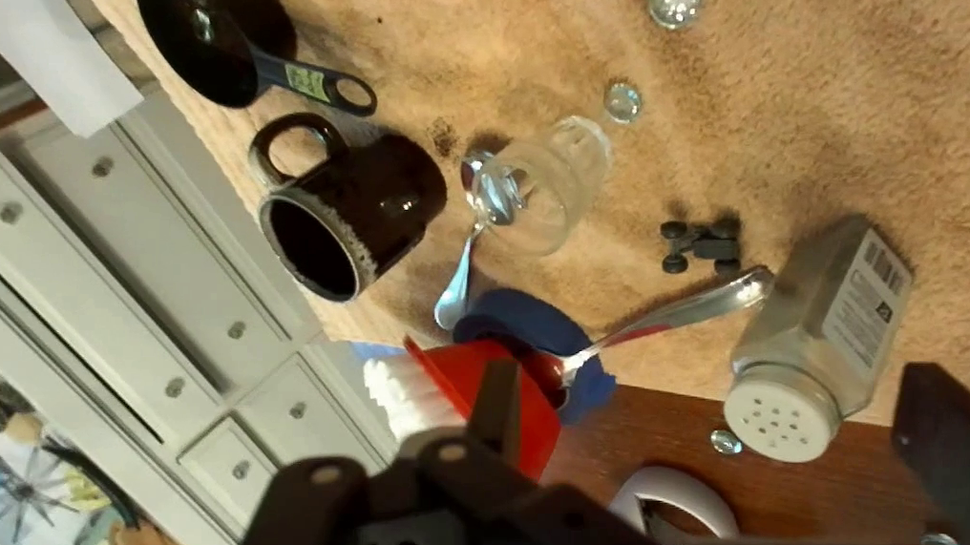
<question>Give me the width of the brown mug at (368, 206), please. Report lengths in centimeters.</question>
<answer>10.4 cm.</answer>
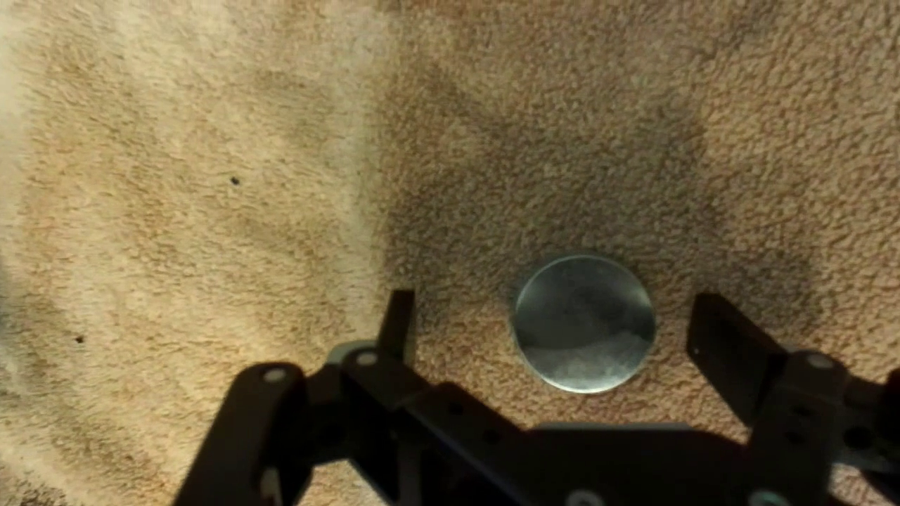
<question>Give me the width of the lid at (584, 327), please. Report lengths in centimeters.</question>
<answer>4.1 cm.</answer>
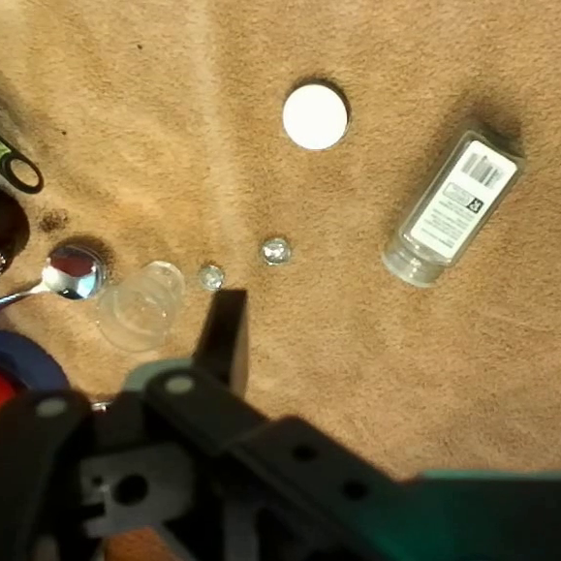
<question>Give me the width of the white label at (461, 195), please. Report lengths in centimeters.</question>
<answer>3.1 cm.</answer>
